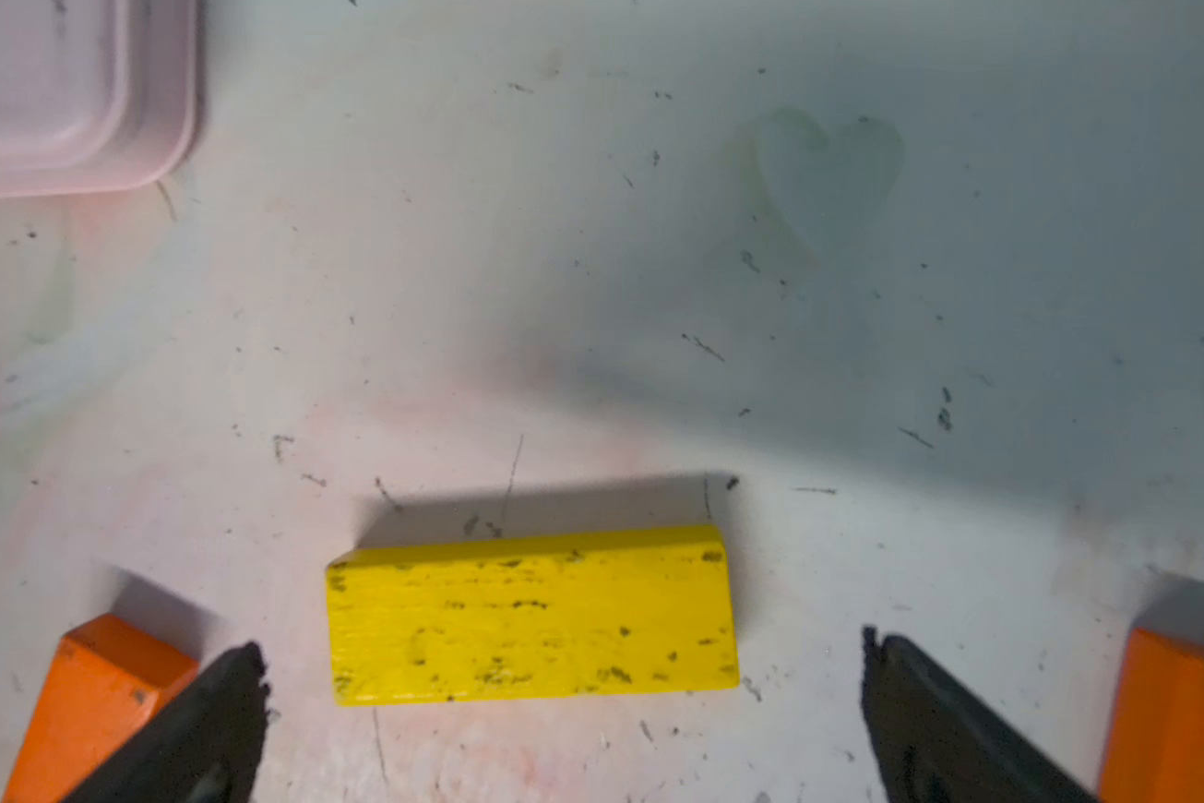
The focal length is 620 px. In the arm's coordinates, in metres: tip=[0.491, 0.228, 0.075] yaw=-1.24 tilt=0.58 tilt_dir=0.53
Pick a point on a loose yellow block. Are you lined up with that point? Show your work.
Loose yellow block: at (532, 617)
Where the gripper would land: (577, 583)
Error right in the image ≈ -0.010 m
Error up in the image ≈ -0.007 m
Image right, in the arm's axes = (cos(yaw), sin(yaw)) = (cos(-1.24), sin(-1.24)) = (0.325, -0.946)
Image up, in the arm's axes = (-sin(yaw), cos(yaw)) = (0.946, 0.325)
Move = error right × image right + error up × image up = -0.010 × (0.325, -0.946) + (-0.007) × (0.946, 0.325) = (-0.010, 0.007) m
Goal = tip + move = (0.491, 0.228) + (-0.010, 0.007) = (0.481, 0.235) m
Distance to move = √((-0.010)² + 0.007²) = 0.012 m
Lined up (within 0.02 m)? 0.012 < 0.02, so yes
